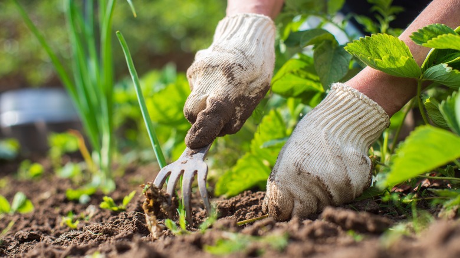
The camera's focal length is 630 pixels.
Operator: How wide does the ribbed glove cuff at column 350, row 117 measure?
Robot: about 7.9 cm
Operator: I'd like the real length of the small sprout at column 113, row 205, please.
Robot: about 4.7 cm
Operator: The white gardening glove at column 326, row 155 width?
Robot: about 10.5 cm
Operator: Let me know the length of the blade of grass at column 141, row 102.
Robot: about 17.8 cm
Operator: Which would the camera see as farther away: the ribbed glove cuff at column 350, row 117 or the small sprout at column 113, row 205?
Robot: the small sprout
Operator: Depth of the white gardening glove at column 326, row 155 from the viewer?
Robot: about 70.4 cm
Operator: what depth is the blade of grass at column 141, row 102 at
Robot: about 78.7 cm
